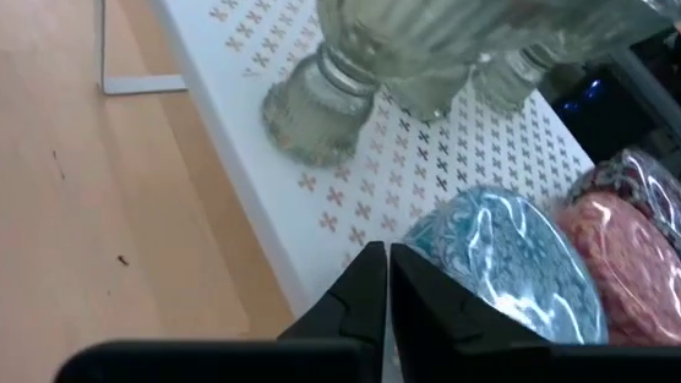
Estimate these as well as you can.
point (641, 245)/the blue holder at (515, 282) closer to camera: the blue holder at (515, 282)
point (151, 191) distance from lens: 27.3 centimetres
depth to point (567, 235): 14.7 centimetres
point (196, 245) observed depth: 26.9 centimetres
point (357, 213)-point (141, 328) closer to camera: point (357, 213)
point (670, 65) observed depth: 240.4 centimetres
